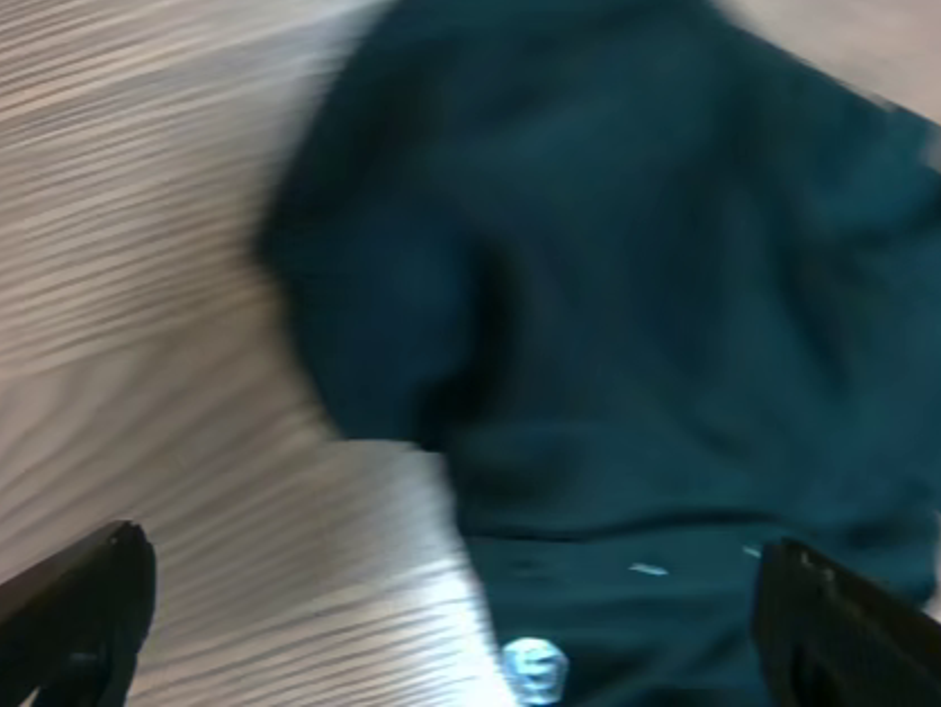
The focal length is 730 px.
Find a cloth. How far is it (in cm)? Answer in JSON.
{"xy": [730, 338], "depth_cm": 27.5}
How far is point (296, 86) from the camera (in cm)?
26.5
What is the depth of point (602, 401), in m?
0.269
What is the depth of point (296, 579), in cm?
29.1
